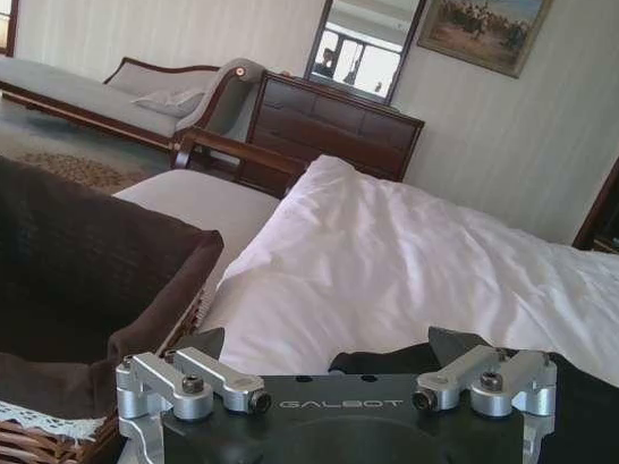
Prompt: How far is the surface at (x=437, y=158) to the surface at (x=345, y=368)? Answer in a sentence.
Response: The distance of the surface at (x=437, y=158) from the surface at (x=345, y=368) is about 10.7 feet.

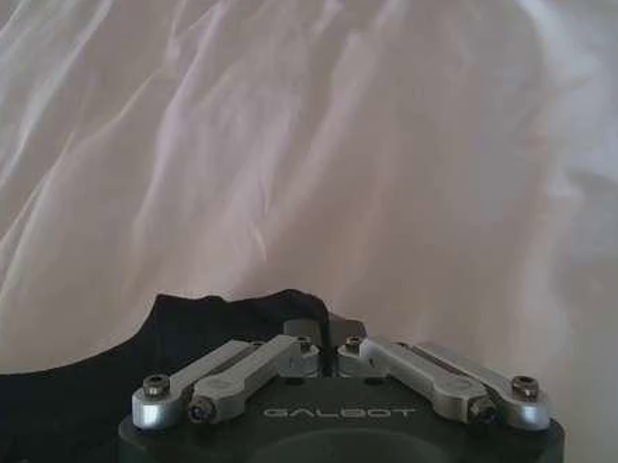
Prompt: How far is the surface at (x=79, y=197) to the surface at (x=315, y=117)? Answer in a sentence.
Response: The distance of the surface at (x=79, y=197) from the surface at (x=315, y=117) is about 0.6 feet.

